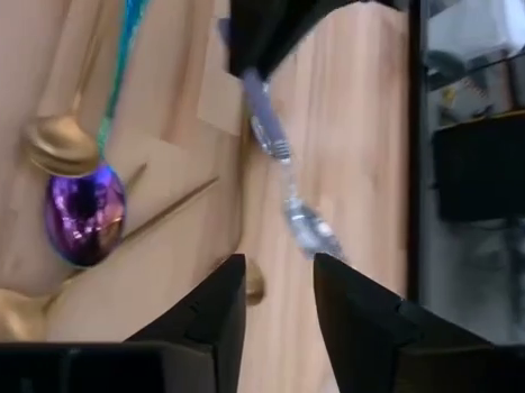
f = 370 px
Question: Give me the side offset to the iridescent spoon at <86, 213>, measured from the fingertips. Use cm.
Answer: left by 9.1

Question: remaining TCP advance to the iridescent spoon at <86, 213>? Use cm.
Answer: 7.0

